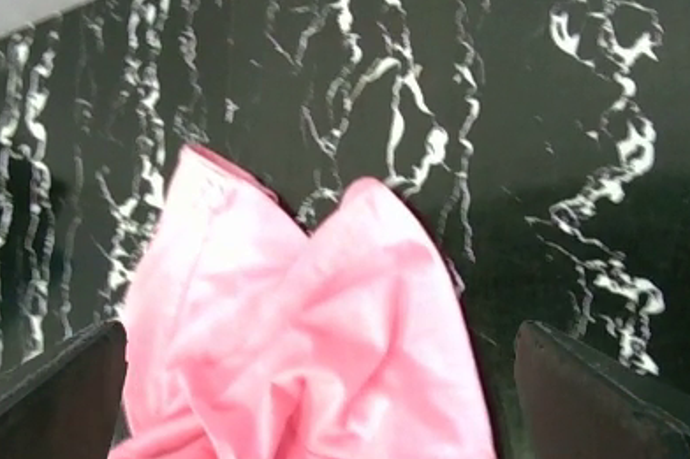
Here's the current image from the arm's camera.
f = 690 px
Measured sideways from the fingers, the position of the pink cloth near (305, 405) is 0.009 m left.
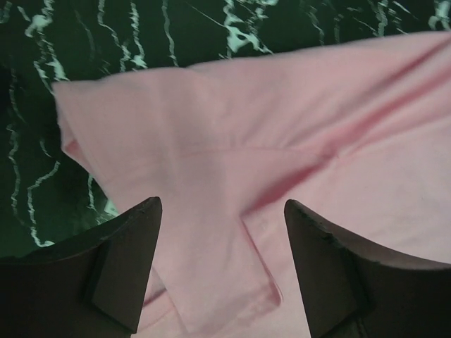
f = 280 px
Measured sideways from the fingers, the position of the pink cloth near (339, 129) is 0.111 m right.
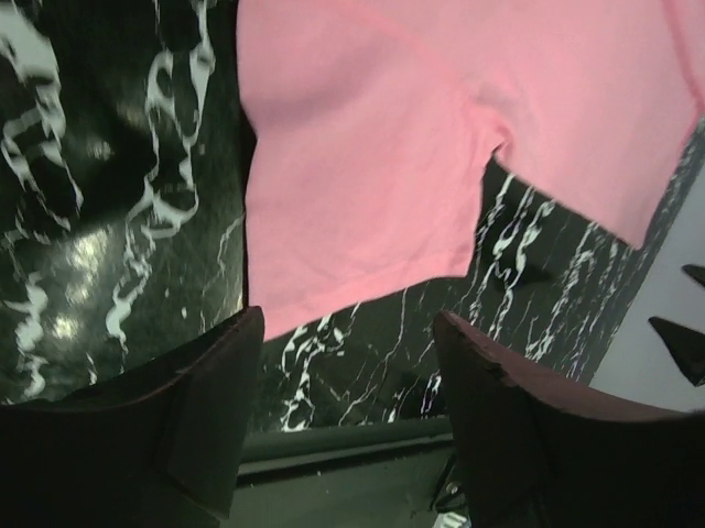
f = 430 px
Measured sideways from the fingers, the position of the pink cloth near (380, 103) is 0.016 m right.
